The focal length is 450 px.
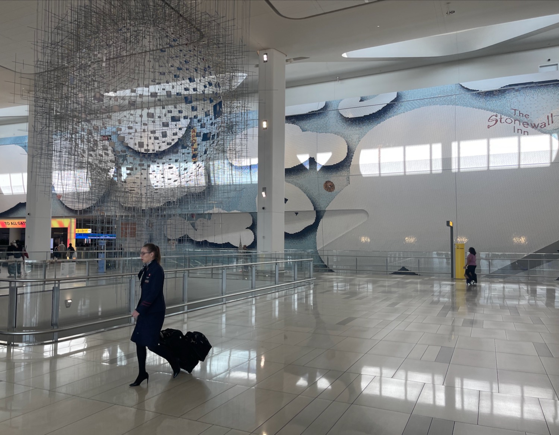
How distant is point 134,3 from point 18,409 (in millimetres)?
4351

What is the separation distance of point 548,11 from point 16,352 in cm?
1419

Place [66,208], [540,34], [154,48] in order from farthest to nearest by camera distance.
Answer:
1. [66,208]
2. [540,34]
3. [154,48]

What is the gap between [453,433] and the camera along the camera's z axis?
3.01 metres

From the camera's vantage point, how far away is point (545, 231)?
16.1 m

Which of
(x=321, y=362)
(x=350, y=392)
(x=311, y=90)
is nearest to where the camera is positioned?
(x=350, y=392)

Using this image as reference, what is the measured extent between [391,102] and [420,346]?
1501 cm

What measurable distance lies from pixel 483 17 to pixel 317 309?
9.62 meters

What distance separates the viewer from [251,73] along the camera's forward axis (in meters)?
16.4

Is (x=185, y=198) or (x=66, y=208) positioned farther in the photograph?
(x=66, y=208)

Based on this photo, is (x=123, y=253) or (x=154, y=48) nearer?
(x=154, y=48)

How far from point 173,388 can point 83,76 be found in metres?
4.10

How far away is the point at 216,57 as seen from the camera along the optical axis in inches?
252

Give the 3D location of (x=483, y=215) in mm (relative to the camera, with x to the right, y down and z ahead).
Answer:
(7737, -78, 17047)

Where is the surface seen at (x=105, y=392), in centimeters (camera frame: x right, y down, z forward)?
(-147, 147, 378)

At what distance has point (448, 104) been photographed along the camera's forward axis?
1769cm

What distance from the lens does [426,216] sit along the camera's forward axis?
1798cm

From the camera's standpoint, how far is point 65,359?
15.7 feet

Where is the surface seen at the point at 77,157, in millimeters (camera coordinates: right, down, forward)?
(-3055, -898, 6781)

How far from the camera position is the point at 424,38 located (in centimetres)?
1702

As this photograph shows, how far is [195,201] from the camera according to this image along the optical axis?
24.1ft

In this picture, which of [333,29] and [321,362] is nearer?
[321,362]

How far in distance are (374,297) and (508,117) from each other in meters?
10.7
